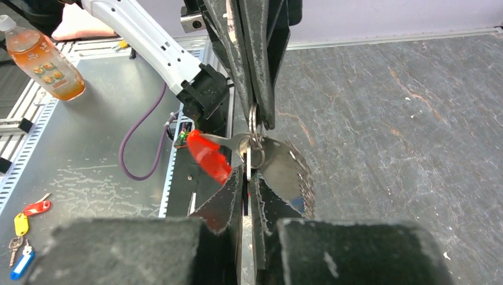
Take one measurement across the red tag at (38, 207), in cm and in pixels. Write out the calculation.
Real size ≈ 5.2 cm
Endpoints: (23, 211), (50, 204)
Apparent size = √((50 - 23)² + (211 - 204)²) = 28 px
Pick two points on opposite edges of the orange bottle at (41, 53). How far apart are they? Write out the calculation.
Real size ≈ 8.5 cm
Endpoints: (24, 71), (52, 42)
Apparent size = √((52 - 24)² + (71 - 42)²) = 40 px
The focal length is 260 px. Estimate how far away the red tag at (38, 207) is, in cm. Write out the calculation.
Distance from the camera = focal length × real size / apparent size = 260 × 5.2 / 28 = 48.3 cm
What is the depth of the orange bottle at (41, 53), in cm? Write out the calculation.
Distance from the camera = focal length × real size / apparent size = 260 × 8.5 / 40 = 55.2 cm
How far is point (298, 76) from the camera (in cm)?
61.7
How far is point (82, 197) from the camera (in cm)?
51.3
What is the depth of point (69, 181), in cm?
53.4
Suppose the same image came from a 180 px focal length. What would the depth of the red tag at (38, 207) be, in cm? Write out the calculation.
Distance from the camera = focal length × real size / apparent size = 180 × 5.2 / 28 = 33.4 cm
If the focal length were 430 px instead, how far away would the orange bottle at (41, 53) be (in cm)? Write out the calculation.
Distance from the camera = focal length × real size / apparent size = 430 × 8.5 / 40 = 91.4 cm
